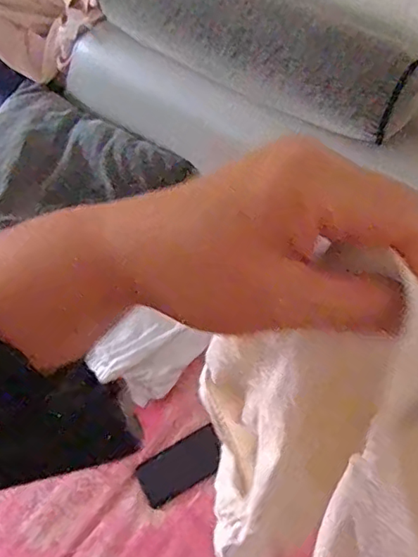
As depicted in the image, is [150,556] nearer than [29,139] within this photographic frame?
Yes

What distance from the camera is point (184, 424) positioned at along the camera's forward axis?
0.95 meters

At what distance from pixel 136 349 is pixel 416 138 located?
57.9 cm

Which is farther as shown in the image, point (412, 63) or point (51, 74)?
point (51, 74)

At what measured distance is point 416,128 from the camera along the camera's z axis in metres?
0.84

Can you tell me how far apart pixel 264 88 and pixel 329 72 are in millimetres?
107

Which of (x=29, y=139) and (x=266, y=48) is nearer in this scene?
(x=266, y=48)

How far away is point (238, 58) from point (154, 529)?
752 millimetres

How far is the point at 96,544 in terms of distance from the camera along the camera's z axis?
0.86 meters

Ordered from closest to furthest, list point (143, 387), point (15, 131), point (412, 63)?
point (412, 63)
point (143, 387)
point (15, 131)

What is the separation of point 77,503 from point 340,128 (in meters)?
0.71

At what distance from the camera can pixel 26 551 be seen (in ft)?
2.83

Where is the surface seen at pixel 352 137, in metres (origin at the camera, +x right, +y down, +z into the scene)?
(0.222, -0.218, 0.834)

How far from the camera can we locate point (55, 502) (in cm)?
89.3

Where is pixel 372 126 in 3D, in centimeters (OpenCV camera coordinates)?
(24.7, -22.9, 81.4)

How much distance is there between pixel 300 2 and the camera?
2.988 feet

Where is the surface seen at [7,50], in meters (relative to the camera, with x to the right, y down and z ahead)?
(-0.438, -0.497, 1.205)

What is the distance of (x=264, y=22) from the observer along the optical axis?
823mm

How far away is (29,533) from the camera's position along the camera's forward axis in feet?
2.87

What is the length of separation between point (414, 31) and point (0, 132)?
2.703ft

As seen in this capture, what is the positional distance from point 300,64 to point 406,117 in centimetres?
18.3

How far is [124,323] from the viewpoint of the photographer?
1006mm

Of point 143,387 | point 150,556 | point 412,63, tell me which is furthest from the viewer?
point 143,387
